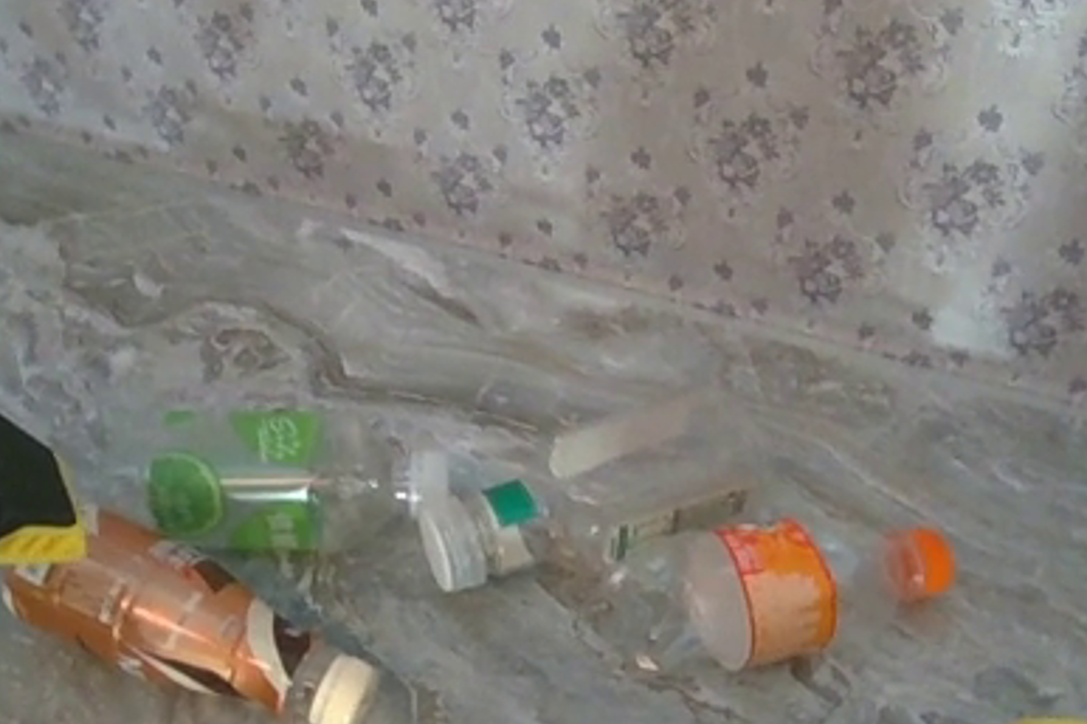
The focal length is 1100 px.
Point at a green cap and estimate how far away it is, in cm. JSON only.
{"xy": [511, 505], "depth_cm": 49.3}
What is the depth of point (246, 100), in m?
0.75
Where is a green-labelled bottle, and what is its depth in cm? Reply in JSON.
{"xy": [240, 485], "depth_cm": 50.4}
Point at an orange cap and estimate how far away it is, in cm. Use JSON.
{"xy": [922, 564], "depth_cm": 48.7}
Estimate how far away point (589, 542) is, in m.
0.49
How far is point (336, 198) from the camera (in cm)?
76.8
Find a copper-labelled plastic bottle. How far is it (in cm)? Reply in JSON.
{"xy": [170, 615], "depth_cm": 45.3}
